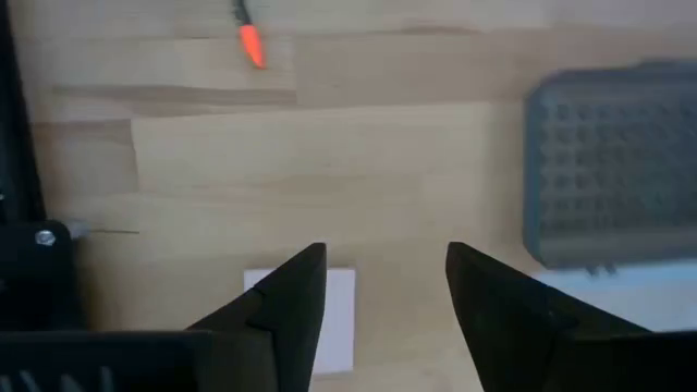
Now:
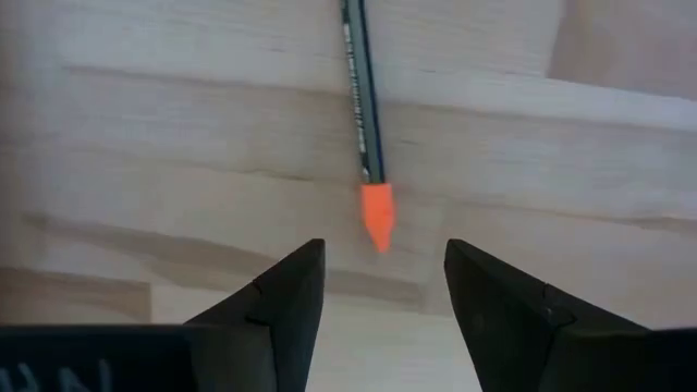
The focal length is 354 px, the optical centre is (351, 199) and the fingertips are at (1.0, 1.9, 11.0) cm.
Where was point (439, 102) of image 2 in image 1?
out of view
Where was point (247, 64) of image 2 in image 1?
out of view
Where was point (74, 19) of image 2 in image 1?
out of view
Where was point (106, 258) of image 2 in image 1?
[102, 107]
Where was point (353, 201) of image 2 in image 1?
[237, 45]
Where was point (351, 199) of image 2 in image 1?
[236, 44]
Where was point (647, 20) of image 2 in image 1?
out of view
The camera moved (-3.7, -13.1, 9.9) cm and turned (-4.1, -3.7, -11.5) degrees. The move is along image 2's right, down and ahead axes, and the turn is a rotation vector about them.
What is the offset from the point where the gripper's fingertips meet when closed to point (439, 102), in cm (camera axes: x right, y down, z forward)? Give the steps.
In image 1: out of view, so can't triangulate
Depth by eye ≈ 12.2 cm
Right of the camera = (x − centre x) × depth ÷ focal length = (439 − 351) × 12.2 ÷ 354 = 3.0 cm
Down from the camera = (y − centre y) × depth ÷ focal length = (102 − 199) × 12.2 ÷ 354 = -3.3 cm
From the fingertips = (right, down, depth) − fingertips = (3.0, -3.3, 12.2) − (1.0, 1.9, 11.0) = (2.0, -5.2, 1.2) cm
Is that point where the fingertips would close? no
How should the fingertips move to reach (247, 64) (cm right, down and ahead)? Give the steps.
In image 1: out of view, so can't triangulate
Depth by eye ≈ 11.9 cm
Right of the camera = (x − centre x) × depth ÷ focal length = (247 − 351) × 11.9 ÷ 354 = -3.5 cm
Down from the camera = (y − centre y) × depth ÷ focal length = (64 − 199) × 11.9 ÷ 354 = -4.5 cm
From the fingertips = (right, down, depth) − fingertips = (-3.5, -4.5, 11.9) − (1.0, 1.9, 11.0) = (-4.5, -6.4, 0.9) cm
Is that point where the fingertips would close? no
